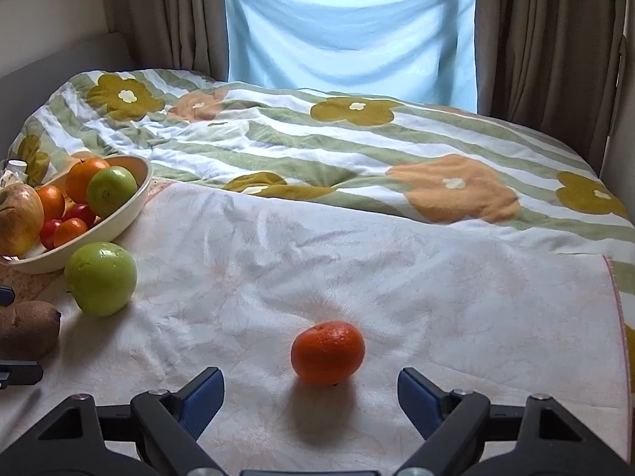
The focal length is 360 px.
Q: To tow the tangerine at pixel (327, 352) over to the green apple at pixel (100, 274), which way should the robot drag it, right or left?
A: left
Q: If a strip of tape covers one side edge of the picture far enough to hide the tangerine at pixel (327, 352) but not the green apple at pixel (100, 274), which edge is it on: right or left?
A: right
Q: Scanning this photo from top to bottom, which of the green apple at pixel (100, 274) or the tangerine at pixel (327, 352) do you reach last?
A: the tangerine
